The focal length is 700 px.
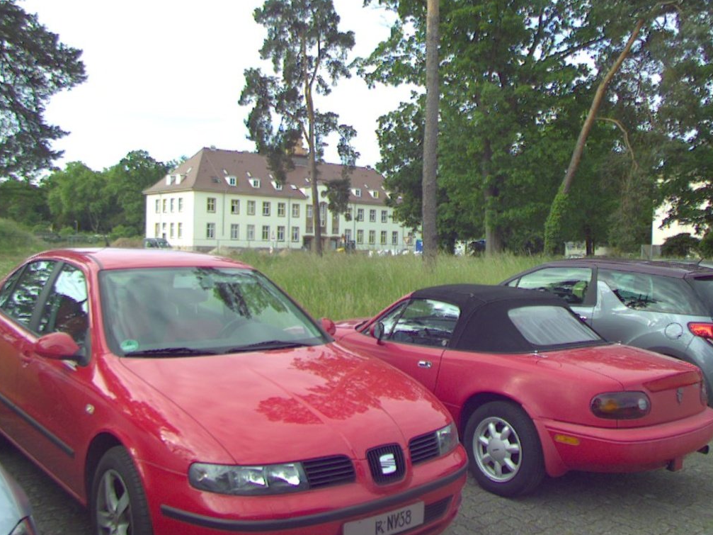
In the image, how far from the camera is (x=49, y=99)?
4458 cm

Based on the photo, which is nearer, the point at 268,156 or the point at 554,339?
the point at 554,339

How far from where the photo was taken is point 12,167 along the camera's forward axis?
44162 millimetres

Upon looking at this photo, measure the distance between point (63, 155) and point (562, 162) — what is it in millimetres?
33889

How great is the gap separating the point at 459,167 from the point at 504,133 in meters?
3.78

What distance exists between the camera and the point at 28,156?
4236 centimetres

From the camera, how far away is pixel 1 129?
144 ft

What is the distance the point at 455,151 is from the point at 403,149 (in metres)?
24.6

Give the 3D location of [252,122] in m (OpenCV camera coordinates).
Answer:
(-8.19, -10.93, 54.90)

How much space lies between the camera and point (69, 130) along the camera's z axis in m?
45.7

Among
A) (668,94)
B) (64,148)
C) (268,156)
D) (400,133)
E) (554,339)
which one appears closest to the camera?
(554,339)

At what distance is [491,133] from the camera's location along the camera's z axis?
4436 cm

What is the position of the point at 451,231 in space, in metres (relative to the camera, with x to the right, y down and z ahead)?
(9.64, -3.54, 71.62)

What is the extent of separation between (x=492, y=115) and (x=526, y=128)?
6.29m

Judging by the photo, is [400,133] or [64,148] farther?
[400,133]

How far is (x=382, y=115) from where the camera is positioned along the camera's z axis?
245 ft

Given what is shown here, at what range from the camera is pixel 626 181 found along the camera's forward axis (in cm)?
4328

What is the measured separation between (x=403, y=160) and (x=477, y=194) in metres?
28.3

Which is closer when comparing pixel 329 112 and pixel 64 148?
pixel 64 148

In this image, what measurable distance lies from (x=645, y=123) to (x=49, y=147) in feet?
122

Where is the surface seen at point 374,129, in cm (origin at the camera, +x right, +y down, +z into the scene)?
(195, -1451, 7629)

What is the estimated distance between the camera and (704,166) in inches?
2040

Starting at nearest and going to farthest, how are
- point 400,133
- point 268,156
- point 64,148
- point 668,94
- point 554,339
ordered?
point 554,339 < point 668,94 < point 64,148 < point 268,156 < point 400,133
